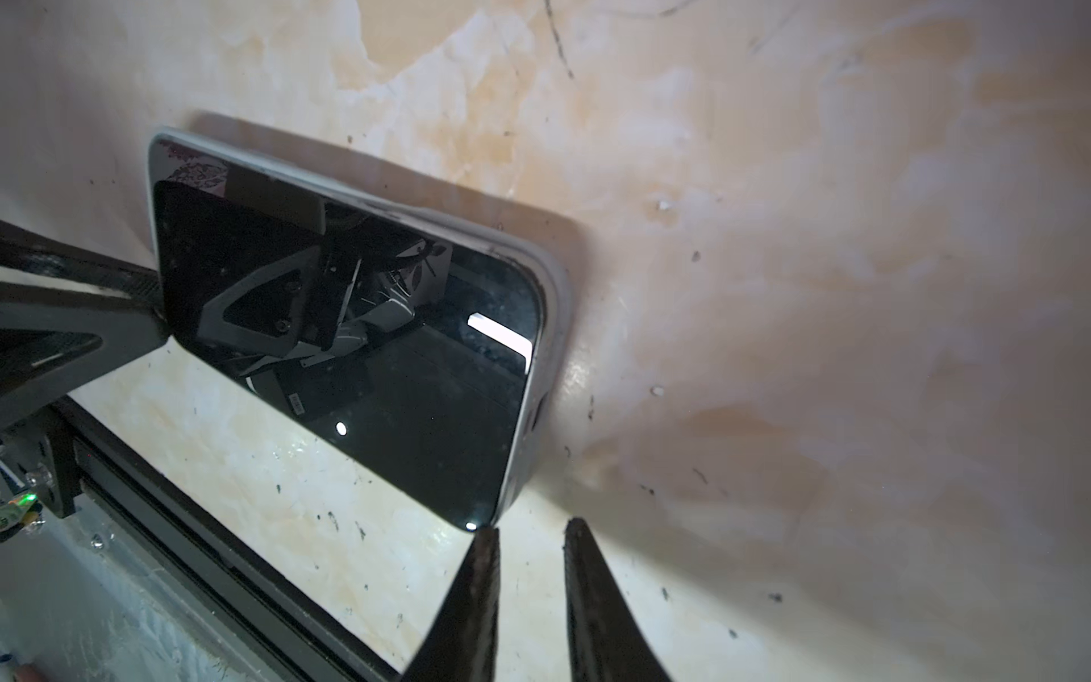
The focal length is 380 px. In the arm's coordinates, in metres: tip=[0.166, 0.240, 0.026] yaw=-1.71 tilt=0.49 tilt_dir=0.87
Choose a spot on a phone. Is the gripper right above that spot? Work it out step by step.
Phone: pixel (384, 316)
Where the gripper would land: (549, 500)
Gap right in the image ≈ -0.036 m
Gap up in the image ≈ 0.051 m
Image right, in the arm's axes = (cos(yaw), sin(yaw)) = (cos(-1.71), sin(-1.71)) = (-0.139, -0.990)
Image up, in the arm's axes = (-sin(yaw), cos(yaw)) = (0.990, -0.139)
Move = gap right * image right + gap up * image up = -0.036 * (-0.139, -0.990) + 0.051 * (0.990, -0.139) = (0.055, 0.029) m
New position = tip + move = (0.166, 0.240) + (0.055, 0.029) = (0.221, 0.269) m
Length of the move = sqrt(0.055^2 + 0.029^2) = 0.062 m
Lined up (within 0.02 m)? 0.062 >= 0.02, so no
